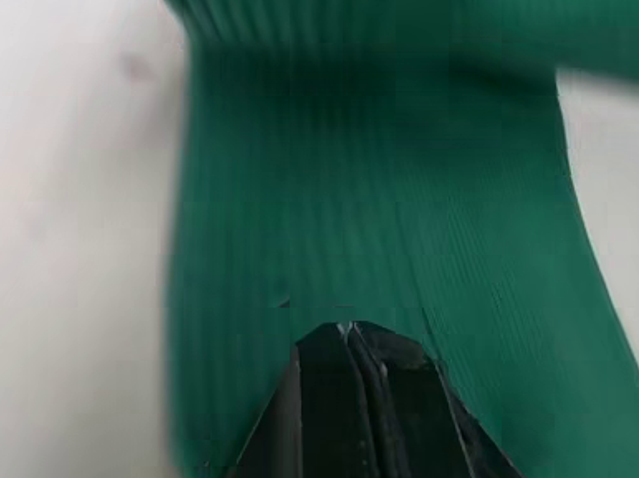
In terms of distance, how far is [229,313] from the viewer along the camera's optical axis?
0.104 metres

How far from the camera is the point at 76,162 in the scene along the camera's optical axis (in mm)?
135

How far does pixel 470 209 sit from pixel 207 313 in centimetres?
5.1

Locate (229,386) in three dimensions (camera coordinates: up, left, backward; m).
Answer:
(-0.022, 0.014, -0.096)

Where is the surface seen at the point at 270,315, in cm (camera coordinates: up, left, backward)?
(-1.2, 0.8, -10.3)

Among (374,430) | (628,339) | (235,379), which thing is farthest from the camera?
(628,339)

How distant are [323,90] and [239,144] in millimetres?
19

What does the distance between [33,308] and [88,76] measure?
0.056 meters

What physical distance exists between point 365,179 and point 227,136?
0.088 feet

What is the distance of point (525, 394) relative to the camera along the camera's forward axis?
4.01 inches

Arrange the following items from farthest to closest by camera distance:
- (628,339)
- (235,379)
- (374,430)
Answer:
(628,339) → (235,379) → (374,430)

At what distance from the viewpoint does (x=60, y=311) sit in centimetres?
11.7

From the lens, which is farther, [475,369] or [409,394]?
[475,369]

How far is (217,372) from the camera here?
0.098 meters

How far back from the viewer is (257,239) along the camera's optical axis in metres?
0.111

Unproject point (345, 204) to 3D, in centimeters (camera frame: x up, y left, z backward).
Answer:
(0.6, -0.4, -11.5)

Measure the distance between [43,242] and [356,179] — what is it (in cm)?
6.2

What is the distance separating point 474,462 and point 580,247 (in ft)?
0.232

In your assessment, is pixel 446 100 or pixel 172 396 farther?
pixel 446 100

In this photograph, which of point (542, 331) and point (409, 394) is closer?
point (409, 394)

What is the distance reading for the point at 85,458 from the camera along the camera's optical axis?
0.340 feet

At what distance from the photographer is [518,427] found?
3.86 inches

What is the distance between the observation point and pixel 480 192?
0.121 m
